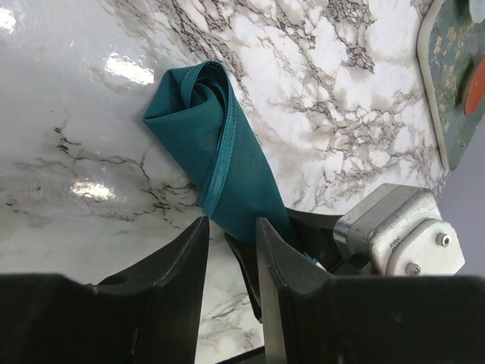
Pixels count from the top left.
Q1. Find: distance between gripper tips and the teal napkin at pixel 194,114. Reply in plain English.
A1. The straight-line distance between the gripper tips and the teal napkin at pixel 194,114 is 7 cm.

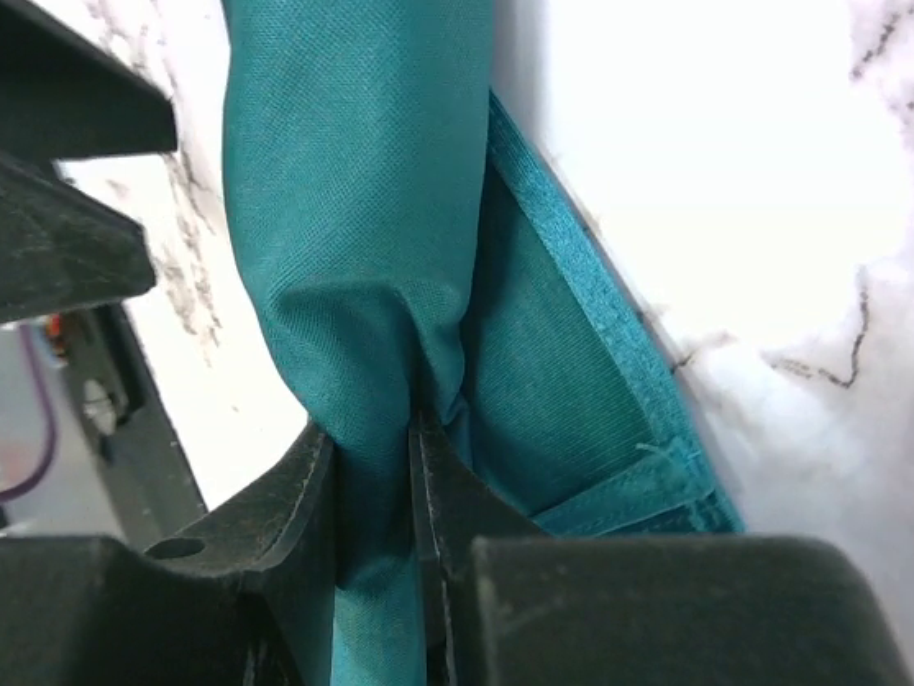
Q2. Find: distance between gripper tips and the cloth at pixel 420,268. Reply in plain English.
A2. The straight-line distance between the gripper tips and the cloth at pixel 420,268 is 5 cm.

